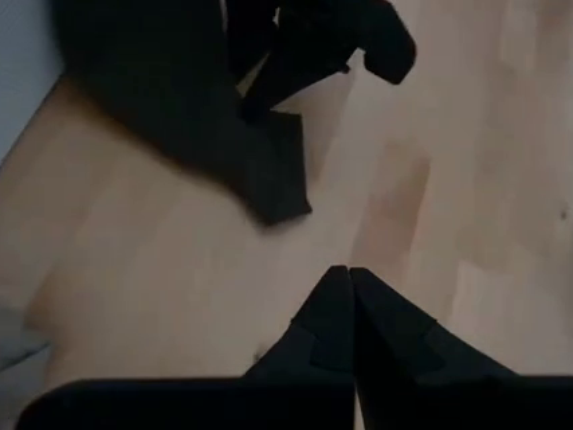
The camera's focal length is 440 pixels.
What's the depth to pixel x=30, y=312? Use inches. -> about 9.8 inches
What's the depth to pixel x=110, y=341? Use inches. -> about 9.9 inches
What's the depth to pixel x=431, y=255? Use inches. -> about 12.8 inches
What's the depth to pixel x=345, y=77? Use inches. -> about 14.3 inches
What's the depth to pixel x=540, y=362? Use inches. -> about 12.5 inches
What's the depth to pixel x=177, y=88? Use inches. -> about 11.9 inches
